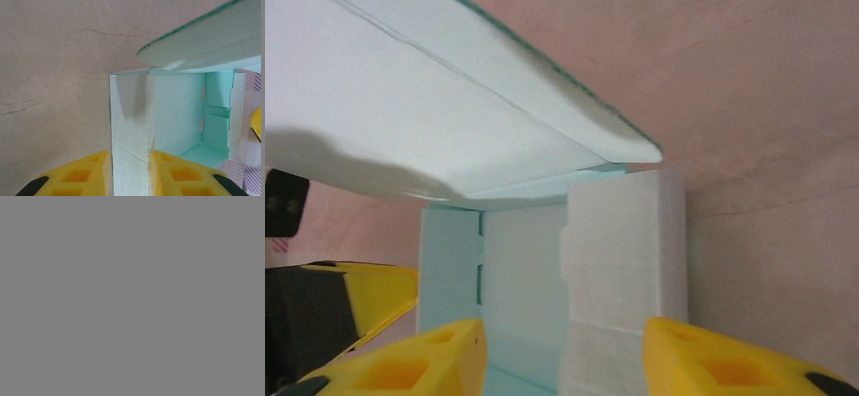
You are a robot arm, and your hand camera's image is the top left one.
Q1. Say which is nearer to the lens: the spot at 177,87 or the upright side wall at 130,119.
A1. The upright side wall at 130,119.

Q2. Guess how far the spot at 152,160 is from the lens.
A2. About 82 millimetres.

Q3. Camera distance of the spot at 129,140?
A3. About 104 millimetres.

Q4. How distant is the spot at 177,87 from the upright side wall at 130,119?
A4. About 89 millimetres.

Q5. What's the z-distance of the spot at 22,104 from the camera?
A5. About 83 millimetres.

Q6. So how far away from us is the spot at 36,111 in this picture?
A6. About 88 millimetres.

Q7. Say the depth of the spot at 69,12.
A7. About 94 millimetres.

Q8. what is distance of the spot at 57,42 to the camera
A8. About 91 millimetres.

